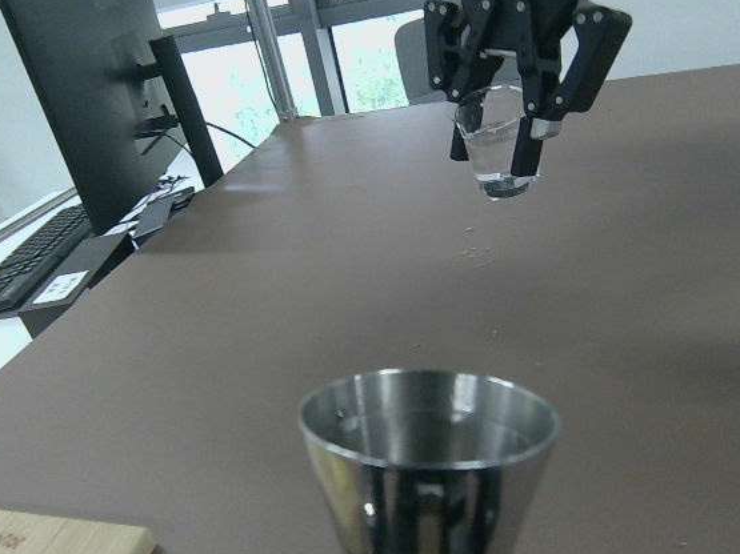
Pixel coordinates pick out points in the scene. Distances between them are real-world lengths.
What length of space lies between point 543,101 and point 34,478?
18.38 inches

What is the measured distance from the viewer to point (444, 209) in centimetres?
77.6

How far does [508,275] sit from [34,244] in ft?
3.223

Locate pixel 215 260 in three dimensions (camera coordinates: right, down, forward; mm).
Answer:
(-193, -21, 776)

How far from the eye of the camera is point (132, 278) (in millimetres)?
776

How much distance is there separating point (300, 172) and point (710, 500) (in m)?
0.791

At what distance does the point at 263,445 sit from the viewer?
46.3 cm

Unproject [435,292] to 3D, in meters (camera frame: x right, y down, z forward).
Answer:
(0.064, 0.015, 0.609)

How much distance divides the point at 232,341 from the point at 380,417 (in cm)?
49.3

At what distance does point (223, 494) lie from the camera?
0.428 metres

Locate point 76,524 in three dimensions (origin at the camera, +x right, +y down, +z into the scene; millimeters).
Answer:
(-195, 164, 406)

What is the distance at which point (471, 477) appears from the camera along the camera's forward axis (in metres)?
0.090

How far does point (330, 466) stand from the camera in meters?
0.099

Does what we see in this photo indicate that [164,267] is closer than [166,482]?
No

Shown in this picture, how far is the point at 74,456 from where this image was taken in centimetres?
49.5

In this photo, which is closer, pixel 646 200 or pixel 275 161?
pixel 646 200

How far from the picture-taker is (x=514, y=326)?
533 millimetres

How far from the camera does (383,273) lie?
66.2cm

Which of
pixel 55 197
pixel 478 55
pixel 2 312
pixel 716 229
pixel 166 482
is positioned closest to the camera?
pixel 478 55

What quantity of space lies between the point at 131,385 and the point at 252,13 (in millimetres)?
914

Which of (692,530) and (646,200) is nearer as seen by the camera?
(692,530)

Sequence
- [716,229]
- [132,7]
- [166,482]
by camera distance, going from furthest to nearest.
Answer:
[132,7] → [716,229] → [166,482]
